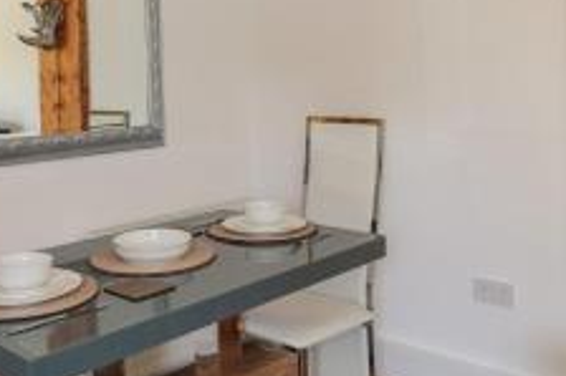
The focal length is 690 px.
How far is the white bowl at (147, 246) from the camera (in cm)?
189.3
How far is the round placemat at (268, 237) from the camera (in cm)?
209.2
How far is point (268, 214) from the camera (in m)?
2.17
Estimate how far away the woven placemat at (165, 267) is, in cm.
184.4
